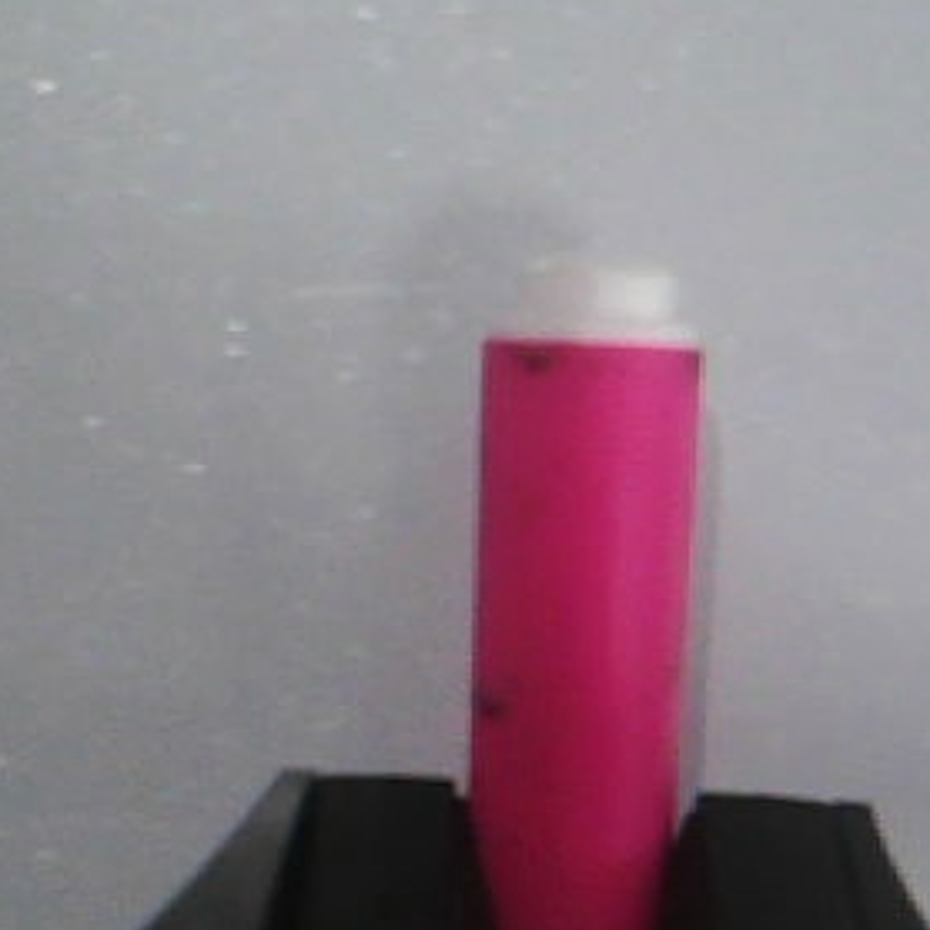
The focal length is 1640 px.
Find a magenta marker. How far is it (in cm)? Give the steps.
Pixel: (590, 383)
Edge pixels: (481, 845), (664, 853)
Apparent size = √((664 − 481)² + (853 − 845)²) = 183 px
True size ≈ 1.2 cm
Distance from the camera = focal length × true size ÷ apparent size = 1640 × 1.2 ÷ 183 = 10.8 cm
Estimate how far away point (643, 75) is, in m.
0.143
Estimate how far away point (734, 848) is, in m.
0.108
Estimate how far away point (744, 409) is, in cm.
14.5
